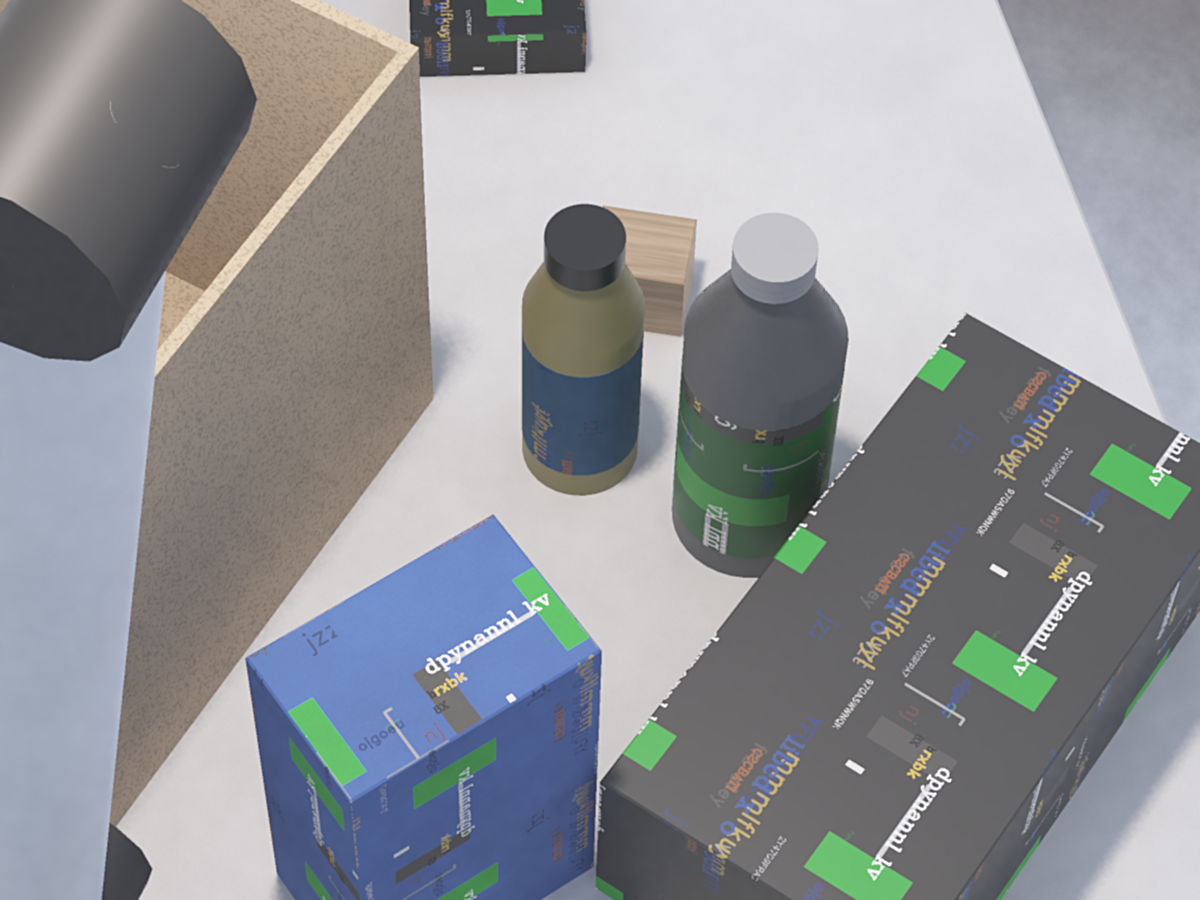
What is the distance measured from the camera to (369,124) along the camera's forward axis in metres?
1.143

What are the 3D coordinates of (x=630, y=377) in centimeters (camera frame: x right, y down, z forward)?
(1.2, -2.7, 125.9)

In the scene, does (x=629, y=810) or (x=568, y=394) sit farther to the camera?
(x=568, y=394)

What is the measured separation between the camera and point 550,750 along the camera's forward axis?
1123 mm

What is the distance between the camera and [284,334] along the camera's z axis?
1.160 metres

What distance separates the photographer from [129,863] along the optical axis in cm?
110.9

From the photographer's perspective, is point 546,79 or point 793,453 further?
point 546,79

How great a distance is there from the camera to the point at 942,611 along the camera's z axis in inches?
46.75

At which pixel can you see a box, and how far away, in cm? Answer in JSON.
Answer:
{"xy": [433, 734], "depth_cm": 107.0}

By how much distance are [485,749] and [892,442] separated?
0.729 feet

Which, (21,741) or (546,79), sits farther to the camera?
(546,79)

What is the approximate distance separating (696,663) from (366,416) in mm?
182

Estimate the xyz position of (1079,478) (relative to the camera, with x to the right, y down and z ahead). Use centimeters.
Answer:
(17.5, 1.0, 121.9)

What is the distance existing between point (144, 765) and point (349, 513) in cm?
13.9

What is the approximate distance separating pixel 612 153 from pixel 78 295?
72.1cm

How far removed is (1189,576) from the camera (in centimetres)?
121.3

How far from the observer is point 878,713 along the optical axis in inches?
45.86

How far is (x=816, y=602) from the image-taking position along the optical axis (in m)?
1.188
